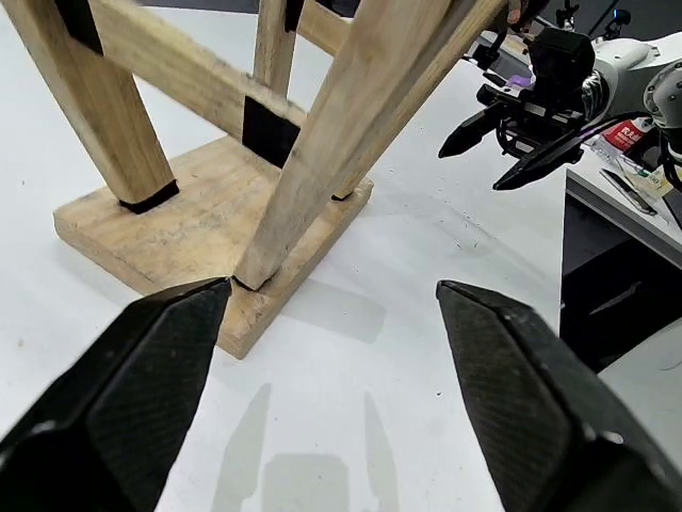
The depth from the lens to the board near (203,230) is 0.22 m.
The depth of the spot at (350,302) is 0.26 m.
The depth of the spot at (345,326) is 0.24 m.
